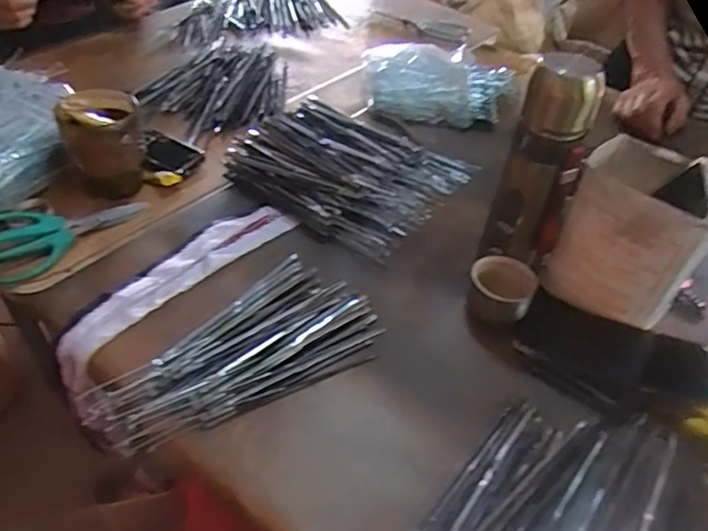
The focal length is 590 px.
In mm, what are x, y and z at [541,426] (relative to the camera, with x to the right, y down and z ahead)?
(161, 139, 511)

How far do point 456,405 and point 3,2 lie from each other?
768mm

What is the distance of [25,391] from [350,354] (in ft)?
2.756

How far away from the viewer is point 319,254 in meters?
0.658

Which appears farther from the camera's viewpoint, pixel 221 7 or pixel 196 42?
pixel 221 7

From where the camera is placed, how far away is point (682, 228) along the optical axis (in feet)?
1.639

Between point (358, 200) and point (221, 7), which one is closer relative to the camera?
point (358, 200)

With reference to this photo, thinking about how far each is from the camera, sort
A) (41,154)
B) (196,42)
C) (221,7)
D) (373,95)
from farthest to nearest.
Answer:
(221,7), (196,42), (373,95), (41,154)

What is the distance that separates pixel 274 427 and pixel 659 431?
1.062 ft

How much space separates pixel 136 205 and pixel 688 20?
0.897 m

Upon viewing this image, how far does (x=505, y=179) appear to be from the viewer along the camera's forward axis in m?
0.569

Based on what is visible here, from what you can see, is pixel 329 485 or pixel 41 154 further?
pixel 41 154

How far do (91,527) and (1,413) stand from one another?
0.291 meters

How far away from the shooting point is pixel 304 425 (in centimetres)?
51.0

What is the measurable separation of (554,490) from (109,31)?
0.967 meters

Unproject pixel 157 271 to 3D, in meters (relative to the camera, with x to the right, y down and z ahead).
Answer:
(-0.203, 0.006, 0.613)

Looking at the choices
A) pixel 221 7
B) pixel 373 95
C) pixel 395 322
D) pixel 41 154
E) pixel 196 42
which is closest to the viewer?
pixel 395 322

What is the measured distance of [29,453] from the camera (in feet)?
3.738

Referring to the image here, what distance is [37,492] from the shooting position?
1150 mm

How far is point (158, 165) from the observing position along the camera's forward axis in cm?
74.4

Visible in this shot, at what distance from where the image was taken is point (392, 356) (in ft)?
1.872

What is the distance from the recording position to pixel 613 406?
1.726 feet

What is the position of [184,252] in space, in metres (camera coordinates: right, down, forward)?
(-0.182, -0.014, 0.636)
